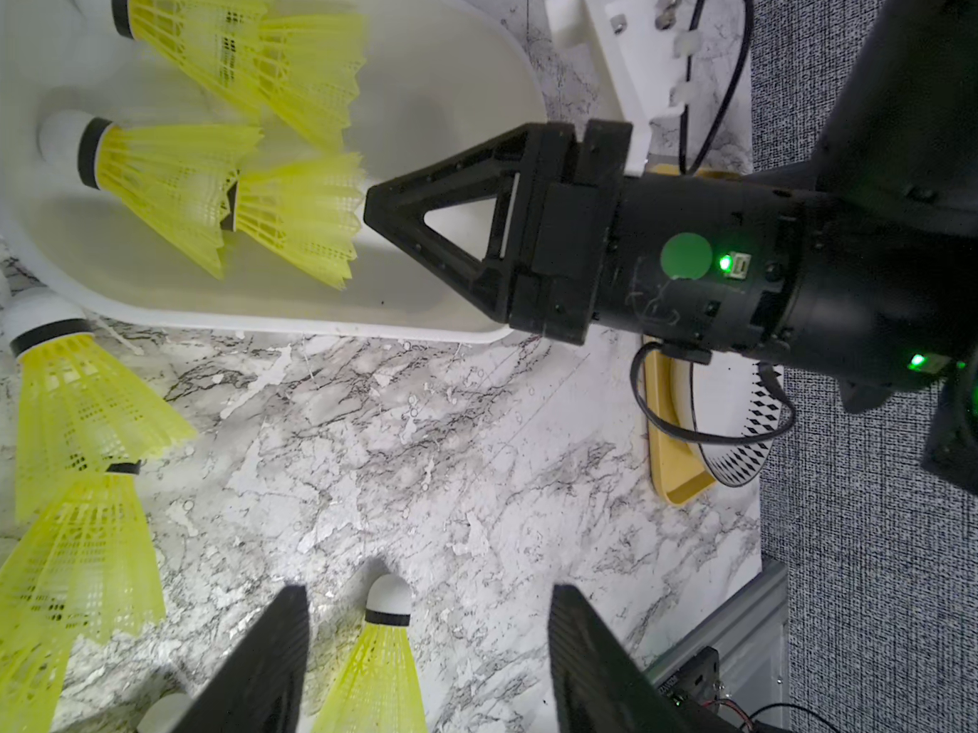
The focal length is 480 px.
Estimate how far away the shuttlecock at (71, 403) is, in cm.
17.3
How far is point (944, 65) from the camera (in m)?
0.10
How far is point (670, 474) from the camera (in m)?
0.47
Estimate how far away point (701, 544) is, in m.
0.52
